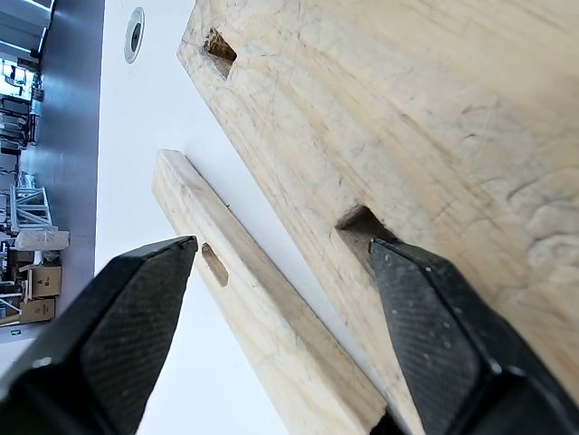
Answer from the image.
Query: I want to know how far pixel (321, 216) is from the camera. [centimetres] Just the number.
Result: 10.6
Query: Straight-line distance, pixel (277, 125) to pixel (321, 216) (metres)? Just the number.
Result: 0.047
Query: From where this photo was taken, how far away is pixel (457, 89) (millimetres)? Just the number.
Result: 85
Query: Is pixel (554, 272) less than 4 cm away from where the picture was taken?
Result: no
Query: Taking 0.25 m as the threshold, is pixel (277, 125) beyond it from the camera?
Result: no
